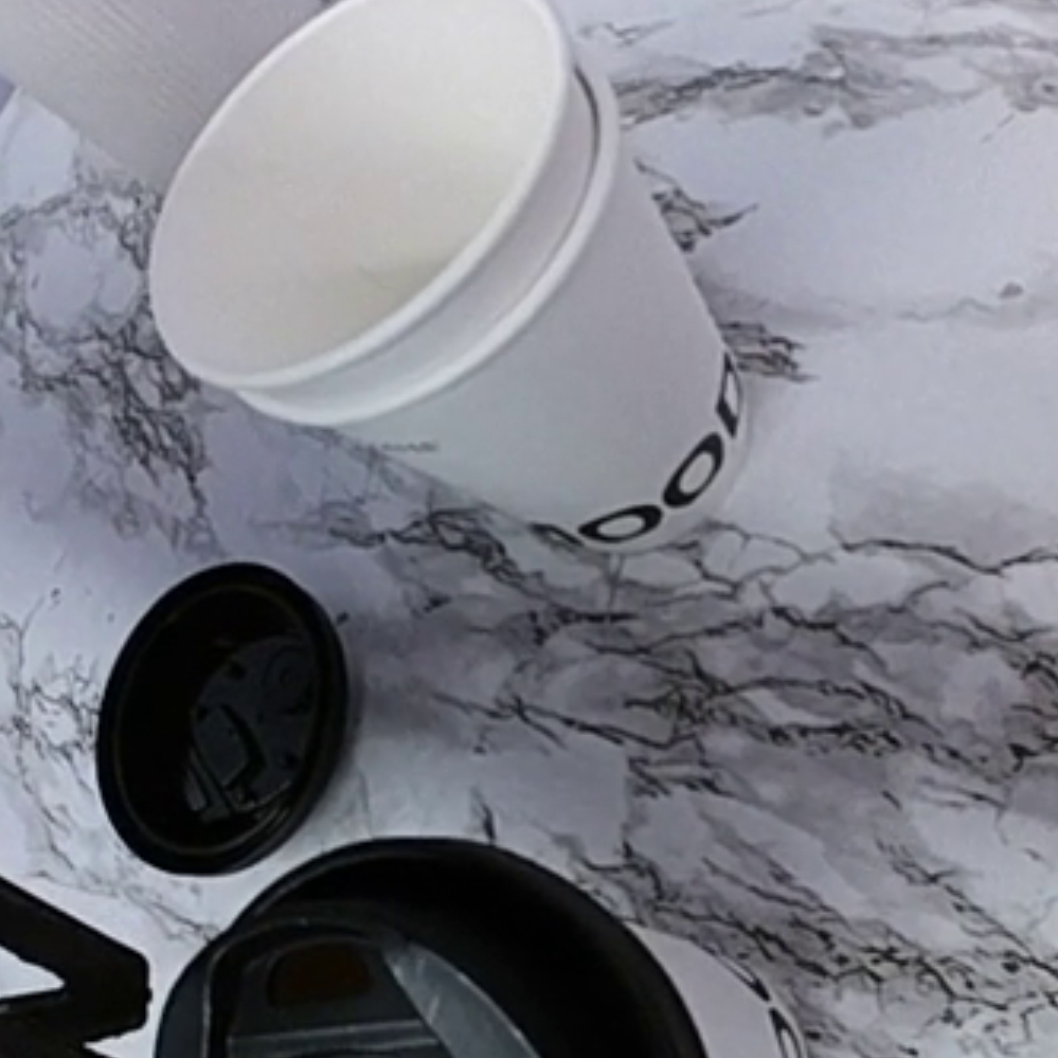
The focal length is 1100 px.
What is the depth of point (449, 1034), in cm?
12.5
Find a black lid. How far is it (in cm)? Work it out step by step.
Pixel: (223, 706)
Edges: (152, 863), (291, 584)
Span in the image = sqrt((291 - 152)^2 + (863 - 584)^2) = 312 px
True span ≈ 8.8 cm
Distance = focal length * true span / span in the image = 1100 * 8.8 / 312 = 31.0 cm
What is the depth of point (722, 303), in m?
0.277
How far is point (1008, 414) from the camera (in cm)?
23.6
